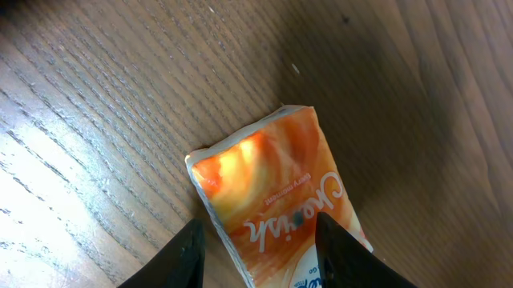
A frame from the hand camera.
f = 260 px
(1) Under 0.79 cm from my fingertips to the orange packet near x=280, y=192? Reply YES or NO.
Solution: NO
